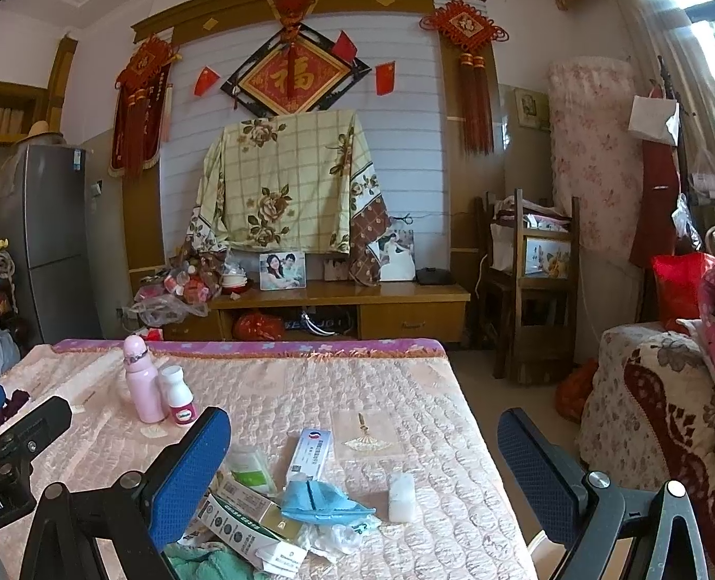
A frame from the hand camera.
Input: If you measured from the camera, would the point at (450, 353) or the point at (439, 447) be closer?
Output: The point at (439, 447)
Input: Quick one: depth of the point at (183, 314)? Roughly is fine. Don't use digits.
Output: One hundred forty-six centimetres
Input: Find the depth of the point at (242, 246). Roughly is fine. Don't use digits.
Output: One hundred sixty-eight centimetres
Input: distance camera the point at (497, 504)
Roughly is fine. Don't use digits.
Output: Thirty-one centimetres
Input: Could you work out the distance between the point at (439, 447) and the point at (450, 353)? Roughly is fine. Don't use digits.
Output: One hundred thirty-nine centimetres
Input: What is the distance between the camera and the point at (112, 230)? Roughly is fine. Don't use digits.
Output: One hundred seventy-three centimetres
